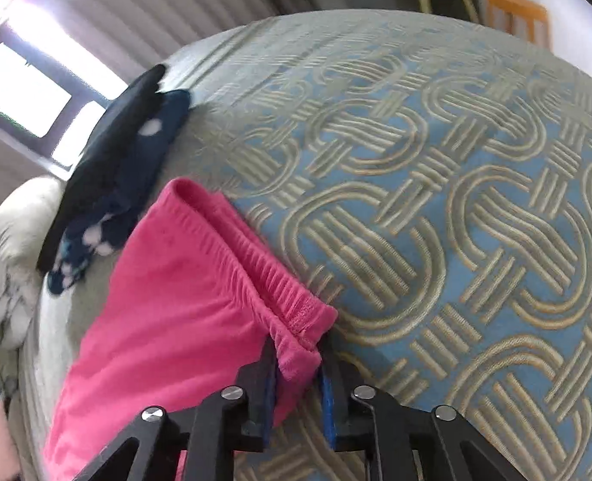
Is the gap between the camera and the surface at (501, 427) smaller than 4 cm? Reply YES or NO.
NO
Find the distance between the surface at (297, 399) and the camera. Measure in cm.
The camera is 10.2 cm from the surface at (297, 399).
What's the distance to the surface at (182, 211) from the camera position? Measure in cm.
I'd estimate 16.1 cm.
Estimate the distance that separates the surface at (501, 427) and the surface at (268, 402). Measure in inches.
That's roughly 3.9 in.
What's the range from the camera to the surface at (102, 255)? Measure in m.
0.299 m, roughly.
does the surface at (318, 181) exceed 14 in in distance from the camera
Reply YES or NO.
NO
